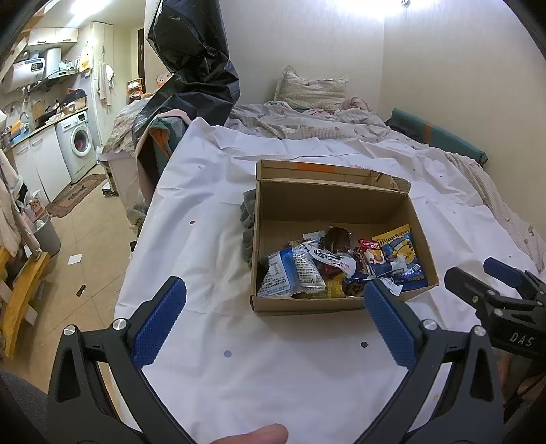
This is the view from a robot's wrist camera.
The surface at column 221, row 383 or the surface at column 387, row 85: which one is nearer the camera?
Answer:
The surface at column 221, row 383.
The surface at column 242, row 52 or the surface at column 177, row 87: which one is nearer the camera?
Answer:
The surface at column 177, row 87.
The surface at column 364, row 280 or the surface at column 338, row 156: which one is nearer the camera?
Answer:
The surface at column 364, row 280.
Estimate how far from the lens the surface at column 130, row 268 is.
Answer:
Approx. 310 millimetres.
